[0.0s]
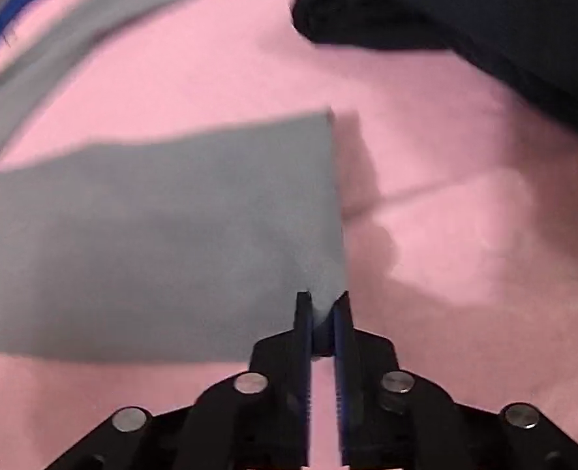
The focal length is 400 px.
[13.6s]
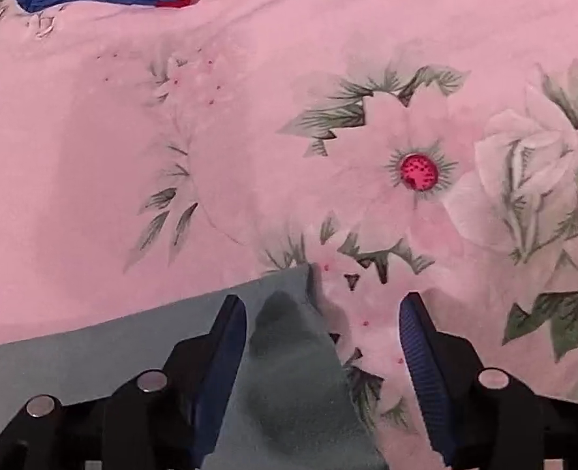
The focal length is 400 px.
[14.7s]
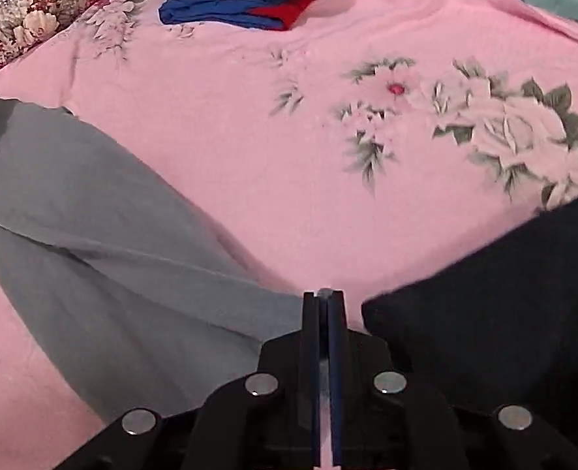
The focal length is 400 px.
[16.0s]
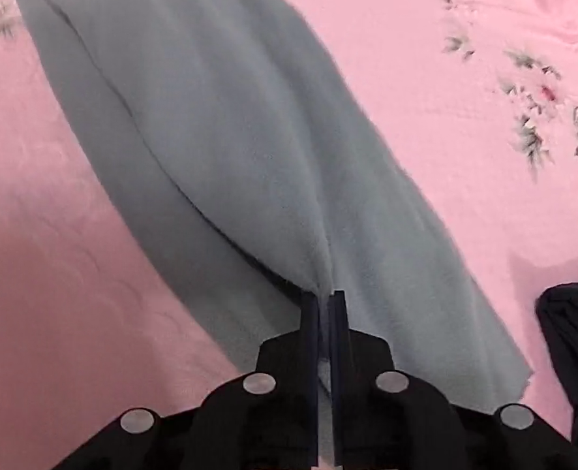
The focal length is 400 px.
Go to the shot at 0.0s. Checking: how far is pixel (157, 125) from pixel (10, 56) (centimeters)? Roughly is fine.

About 34 centimetres

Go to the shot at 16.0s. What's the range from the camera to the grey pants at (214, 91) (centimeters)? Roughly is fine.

About 18 centimetres

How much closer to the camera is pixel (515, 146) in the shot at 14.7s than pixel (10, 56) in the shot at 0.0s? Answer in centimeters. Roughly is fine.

6 centimetres

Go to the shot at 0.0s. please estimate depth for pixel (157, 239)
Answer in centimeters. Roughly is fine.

About 18 centimetres

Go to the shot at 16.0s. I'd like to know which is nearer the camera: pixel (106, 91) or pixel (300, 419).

Pixel (300, 419)

